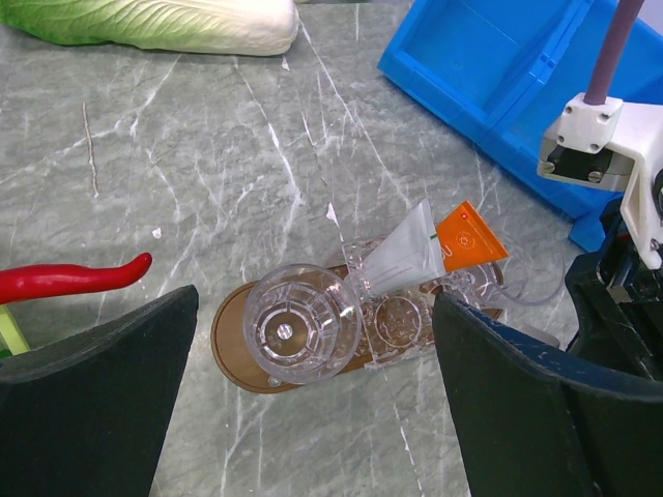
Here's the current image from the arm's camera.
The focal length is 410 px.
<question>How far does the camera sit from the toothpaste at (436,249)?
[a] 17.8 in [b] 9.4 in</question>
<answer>[b]</answer>
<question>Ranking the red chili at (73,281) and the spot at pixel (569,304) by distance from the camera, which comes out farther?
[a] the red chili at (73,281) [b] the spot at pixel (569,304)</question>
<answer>[b]</answer>
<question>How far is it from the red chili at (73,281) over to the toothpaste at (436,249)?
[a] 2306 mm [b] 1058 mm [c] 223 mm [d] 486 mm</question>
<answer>[c]</answer>
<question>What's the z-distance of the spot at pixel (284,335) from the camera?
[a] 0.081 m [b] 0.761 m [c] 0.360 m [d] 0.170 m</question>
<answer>[c]</answer>
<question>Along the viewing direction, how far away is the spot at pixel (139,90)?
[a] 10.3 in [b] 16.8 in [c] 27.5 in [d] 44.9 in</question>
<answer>[b]</answer>
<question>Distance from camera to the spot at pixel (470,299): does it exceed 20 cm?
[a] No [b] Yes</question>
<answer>[b]</answer>
